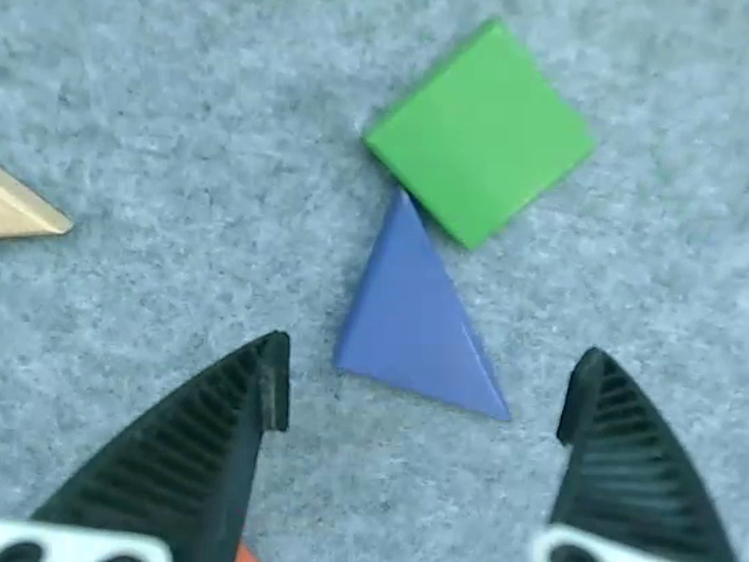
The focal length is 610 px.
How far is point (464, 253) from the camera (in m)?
0.147
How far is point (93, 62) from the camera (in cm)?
13.3
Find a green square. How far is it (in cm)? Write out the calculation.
Location: (486, 135)
Endpoints: (418, 197), (544, 81)
Apparent size = sqrt((544 - 418)**2 + (197 - 81)**2) = 171 px
True size ~ 3.4 cm
Depth = focal length * true size / apparent size = 610 * 3.4 / 171 = 12.1 cm
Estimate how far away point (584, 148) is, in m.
0.128
